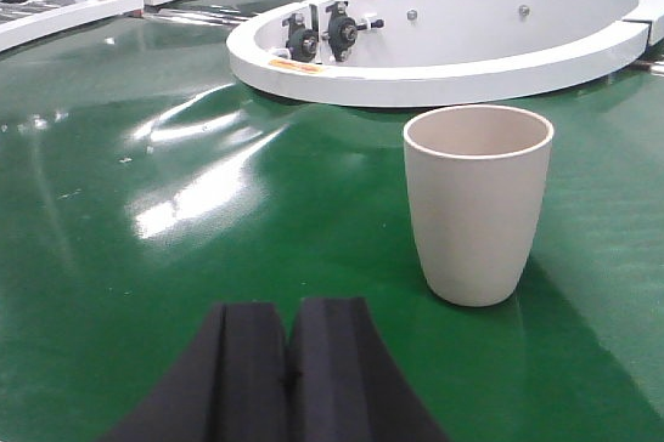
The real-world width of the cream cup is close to 7.0 centimetres.
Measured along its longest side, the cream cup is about 11.7 centimetres.
